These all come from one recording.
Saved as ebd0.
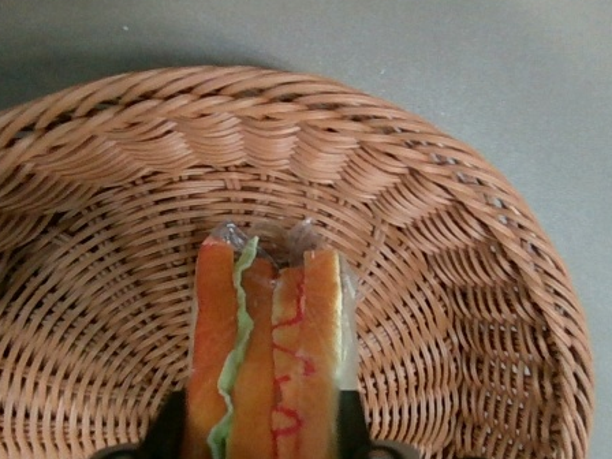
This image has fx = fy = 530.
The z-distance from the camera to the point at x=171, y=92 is 153 mm.
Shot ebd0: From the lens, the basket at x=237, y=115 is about 165 mm away.
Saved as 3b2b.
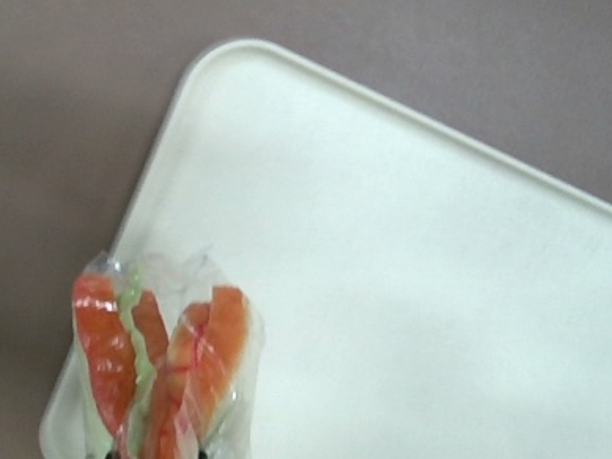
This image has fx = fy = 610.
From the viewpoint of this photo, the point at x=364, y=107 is 315 mm away.
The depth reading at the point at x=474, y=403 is 355 mm.
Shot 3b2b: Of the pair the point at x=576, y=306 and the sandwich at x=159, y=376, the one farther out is the point at x=576, y=306.
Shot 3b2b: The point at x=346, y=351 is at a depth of 341 mm.
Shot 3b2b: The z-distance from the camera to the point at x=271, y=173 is 317 mm.
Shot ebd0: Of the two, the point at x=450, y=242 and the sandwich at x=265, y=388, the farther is the point at x=450, y=242.
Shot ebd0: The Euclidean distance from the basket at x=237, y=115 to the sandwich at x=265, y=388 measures 82 mm.
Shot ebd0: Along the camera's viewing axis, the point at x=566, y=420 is 211 mm out.
